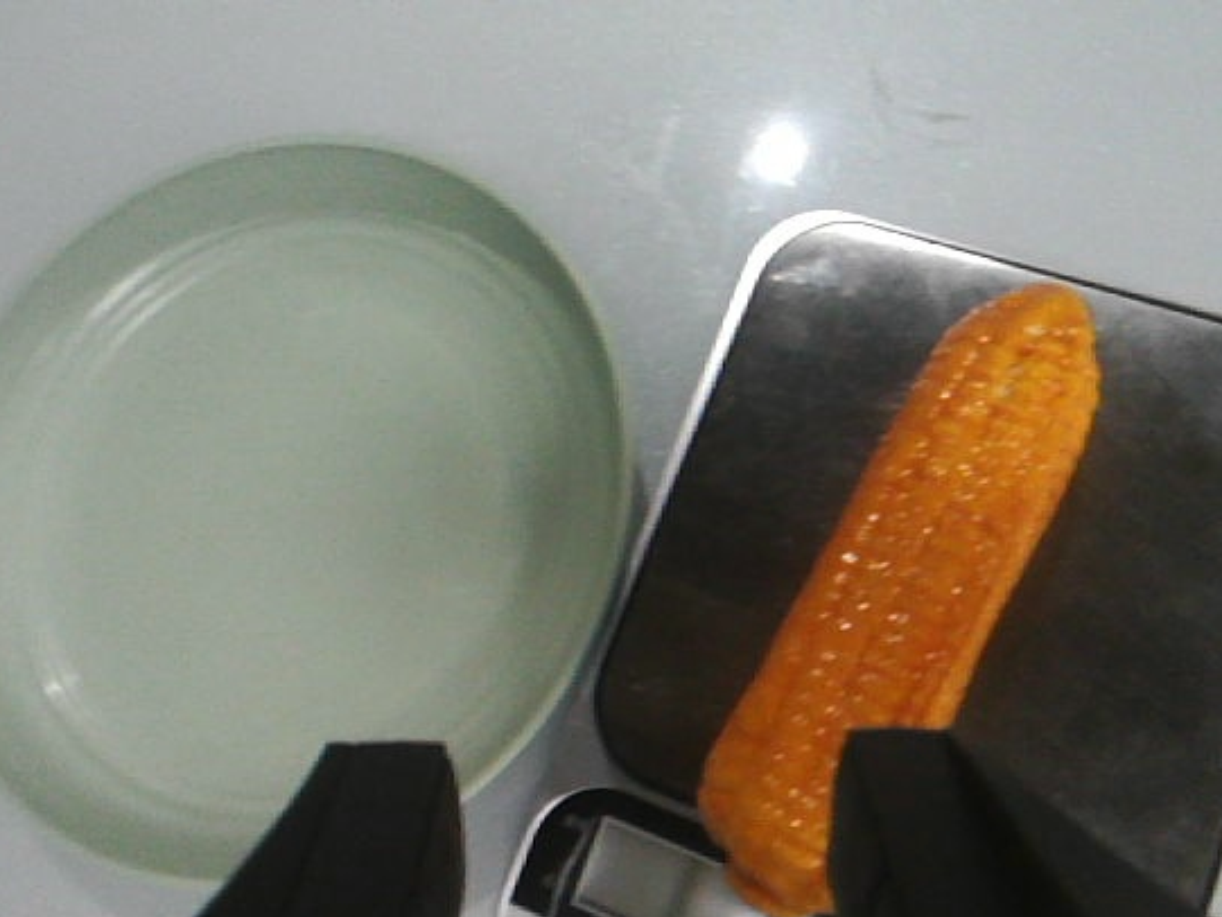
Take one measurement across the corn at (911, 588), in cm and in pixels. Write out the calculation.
Physical span ≈ 14.0 cm
Edge pixels: (743, 897), (1073, 292)
Span in the image = sqrt((1073 - 743)^2 + (897 - 292)^2) = 689 px
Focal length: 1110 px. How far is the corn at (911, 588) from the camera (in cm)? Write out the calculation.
Distance = focal length * physical span / span in the image = 1110 * 14.0 / 689 = 22.6 cm
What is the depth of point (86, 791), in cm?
29.1
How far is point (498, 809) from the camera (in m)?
0.291
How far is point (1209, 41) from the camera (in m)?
0.307
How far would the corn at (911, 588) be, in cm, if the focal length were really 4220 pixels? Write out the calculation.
Distance = focal length * physical span / span in the image = 4220 * 14.0 / 689 = 85.7 cm
